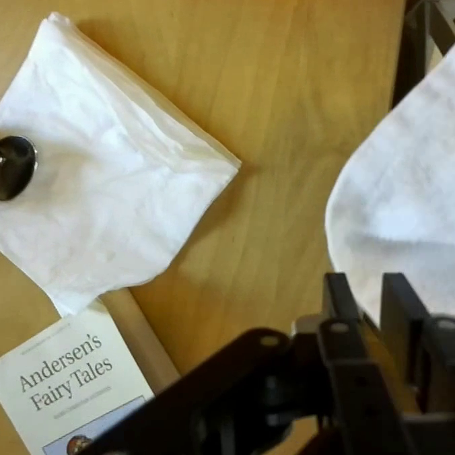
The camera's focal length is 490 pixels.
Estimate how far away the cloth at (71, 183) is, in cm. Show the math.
True size ≈ 16.3 cm
Edge pixels: (10, 259), (151, 87)
Apparent size = √((151 − 10)² + (259 − 87)²) = 222 px
Distance = focal length × true size / apparent size = 490 × 16.3 / 222 = 36.0 cm
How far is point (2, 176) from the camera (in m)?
0.344
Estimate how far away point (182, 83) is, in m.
0.337
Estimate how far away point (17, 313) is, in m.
0.378
